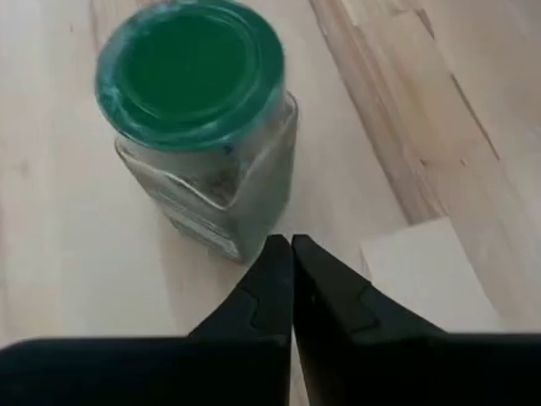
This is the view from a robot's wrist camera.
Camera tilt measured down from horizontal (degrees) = 70
